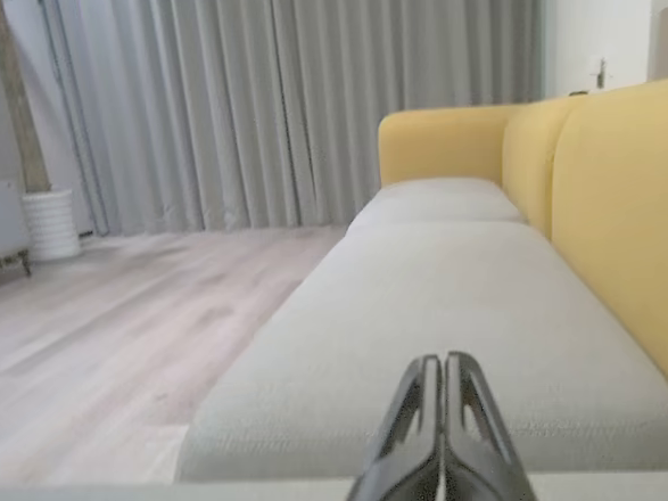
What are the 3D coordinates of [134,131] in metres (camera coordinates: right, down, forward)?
(-1.206, -0.716, 3.876)

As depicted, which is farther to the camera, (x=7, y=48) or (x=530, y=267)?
(x=7, y=48)

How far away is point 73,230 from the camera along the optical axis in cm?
335.6

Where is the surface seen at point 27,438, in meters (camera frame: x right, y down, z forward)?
(-0.690, 0.432, 1.359)

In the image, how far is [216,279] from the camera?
2.606m

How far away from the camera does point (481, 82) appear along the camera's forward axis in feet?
11.383

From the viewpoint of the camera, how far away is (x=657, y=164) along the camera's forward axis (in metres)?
0.709

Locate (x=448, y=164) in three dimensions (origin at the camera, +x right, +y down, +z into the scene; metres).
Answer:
(0.553, -0.412, 2.731)

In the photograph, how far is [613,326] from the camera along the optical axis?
0.719 m

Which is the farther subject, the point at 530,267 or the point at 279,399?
the point at 530,267

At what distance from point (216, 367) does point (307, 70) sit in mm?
2445

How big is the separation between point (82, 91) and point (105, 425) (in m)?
3.007

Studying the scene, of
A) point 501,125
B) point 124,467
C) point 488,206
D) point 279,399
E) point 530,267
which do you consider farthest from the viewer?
point 501,125

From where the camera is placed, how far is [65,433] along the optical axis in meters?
1.365

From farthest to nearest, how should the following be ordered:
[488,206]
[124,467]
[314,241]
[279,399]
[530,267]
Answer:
[314,241] → [488,206] → [124,467] → [530,267] → [279,399]

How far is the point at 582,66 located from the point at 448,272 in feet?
5.853

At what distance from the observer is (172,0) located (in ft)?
12.038

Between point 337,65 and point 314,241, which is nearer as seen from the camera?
point 314,241

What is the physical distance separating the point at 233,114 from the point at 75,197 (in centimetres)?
111.7

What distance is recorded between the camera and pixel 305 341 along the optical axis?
74.7 cm

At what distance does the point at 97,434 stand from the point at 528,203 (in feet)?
4.287

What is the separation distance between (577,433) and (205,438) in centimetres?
38.2

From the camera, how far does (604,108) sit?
3.537 feet
